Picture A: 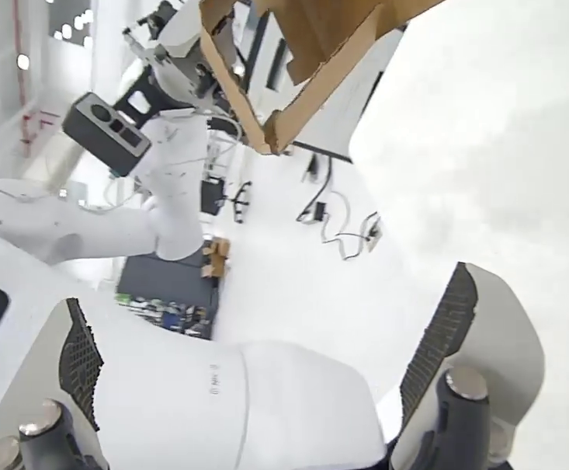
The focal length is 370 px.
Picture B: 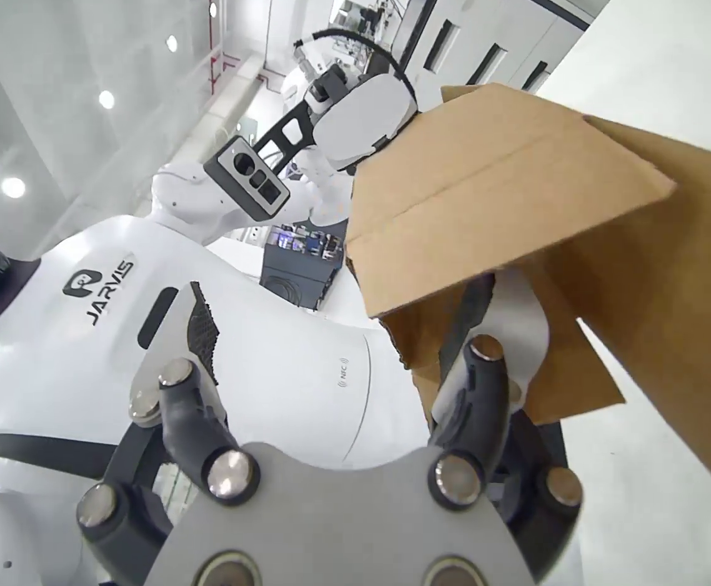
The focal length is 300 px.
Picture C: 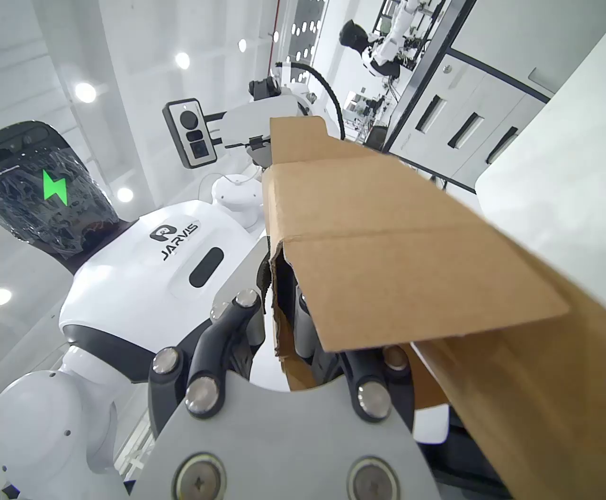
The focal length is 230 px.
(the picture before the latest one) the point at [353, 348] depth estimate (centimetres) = 43.5
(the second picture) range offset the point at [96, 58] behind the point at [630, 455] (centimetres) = 260.9
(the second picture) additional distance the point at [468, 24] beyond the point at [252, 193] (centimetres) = 37.9
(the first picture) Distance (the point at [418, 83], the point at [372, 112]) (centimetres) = 12.7
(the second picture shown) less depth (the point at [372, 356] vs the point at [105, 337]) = point at [105, 337]
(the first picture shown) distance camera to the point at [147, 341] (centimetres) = 40.9
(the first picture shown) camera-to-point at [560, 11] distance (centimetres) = 38.7
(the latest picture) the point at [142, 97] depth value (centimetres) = 296.7
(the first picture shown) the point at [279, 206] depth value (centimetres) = 340.6
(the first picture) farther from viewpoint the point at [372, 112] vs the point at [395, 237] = point at [372, 112]
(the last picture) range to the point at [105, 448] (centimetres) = 24.3
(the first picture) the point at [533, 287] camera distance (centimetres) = 33.8
